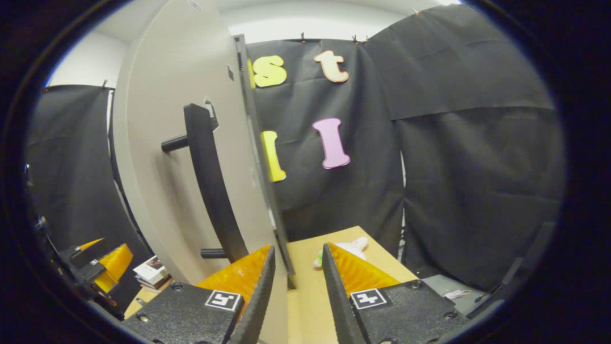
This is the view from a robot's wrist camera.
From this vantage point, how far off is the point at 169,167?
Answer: approximately 12.7 cm
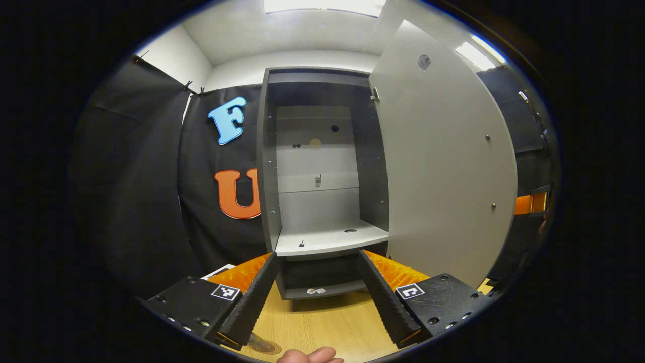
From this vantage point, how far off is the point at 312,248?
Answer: approximately 41.0 cm
